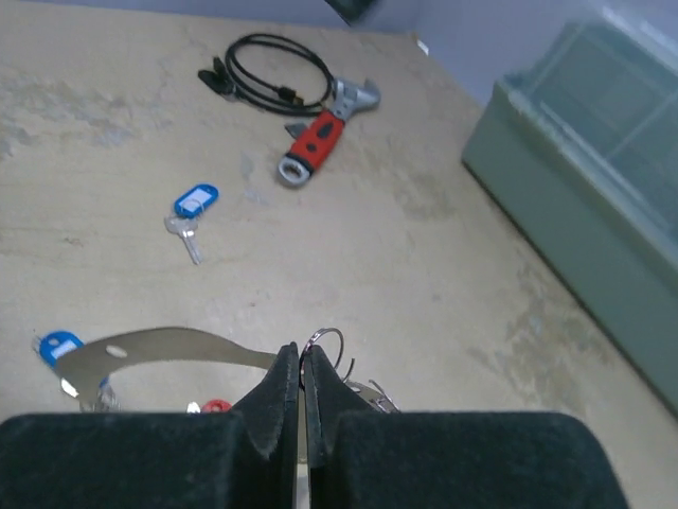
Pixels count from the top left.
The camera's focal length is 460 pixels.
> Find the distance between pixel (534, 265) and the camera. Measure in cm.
Estimated at 51.9 centimeters.
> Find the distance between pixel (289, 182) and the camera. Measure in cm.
Estimated at 44.2 centimeters.
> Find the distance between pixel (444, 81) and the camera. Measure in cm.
Estimated at 75.1 centimeters.
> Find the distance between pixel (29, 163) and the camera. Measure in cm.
Estimated at 35.1 centimeters.
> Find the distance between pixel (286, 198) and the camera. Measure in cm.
Estimated at 43.6 centimeters.
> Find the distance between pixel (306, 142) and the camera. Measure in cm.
Estimated at 47.7 centimeters.
